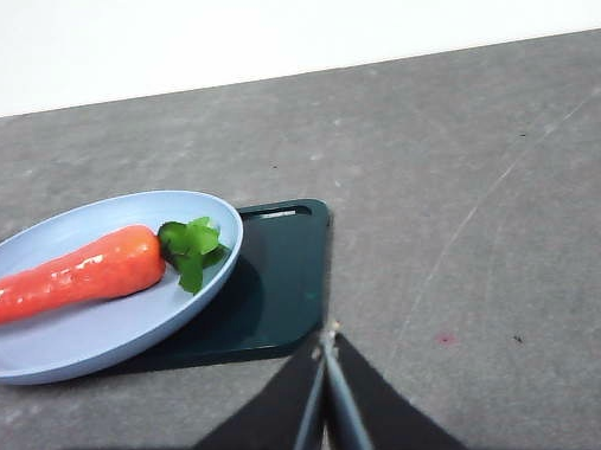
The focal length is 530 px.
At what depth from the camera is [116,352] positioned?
0.289 metres

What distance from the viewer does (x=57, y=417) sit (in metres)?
0.292

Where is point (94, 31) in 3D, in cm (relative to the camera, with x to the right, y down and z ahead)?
(-27.9, -26.3, 75.4)

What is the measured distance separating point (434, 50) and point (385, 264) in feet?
1.524

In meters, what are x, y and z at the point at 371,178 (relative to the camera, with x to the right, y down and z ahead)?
(0.061, -0.040, 0.455)

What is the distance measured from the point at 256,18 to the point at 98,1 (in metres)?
0.209

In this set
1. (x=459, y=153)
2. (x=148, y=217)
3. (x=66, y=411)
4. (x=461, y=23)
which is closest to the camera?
(x=66, y=411)

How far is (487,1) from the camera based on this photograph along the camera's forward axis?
67.5 cm

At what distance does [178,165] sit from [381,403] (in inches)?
19.48

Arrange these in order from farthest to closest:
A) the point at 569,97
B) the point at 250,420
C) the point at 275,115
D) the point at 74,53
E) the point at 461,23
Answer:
the point at 74,53 > the point at 461,23 > the point at 275,115 > the point at 569,97 > the point at 250,420

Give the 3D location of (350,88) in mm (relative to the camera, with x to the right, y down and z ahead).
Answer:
(61, -168, 662)

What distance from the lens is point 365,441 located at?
0.264ft

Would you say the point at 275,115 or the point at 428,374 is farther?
the point at 275,115

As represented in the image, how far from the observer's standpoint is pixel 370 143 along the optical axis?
0.514 m

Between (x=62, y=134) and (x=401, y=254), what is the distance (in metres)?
0.531

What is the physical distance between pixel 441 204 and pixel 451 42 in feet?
1.291

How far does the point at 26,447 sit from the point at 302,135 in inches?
14.98

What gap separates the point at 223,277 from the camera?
1.051 feet

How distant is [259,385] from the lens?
0.932 feet

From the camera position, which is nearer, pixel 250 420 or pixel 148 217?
pixel 250 420

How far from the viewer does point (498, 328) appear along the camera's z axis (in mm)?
282

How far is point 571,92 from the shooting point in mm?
523

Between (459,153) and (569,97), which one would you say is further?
(569,97)
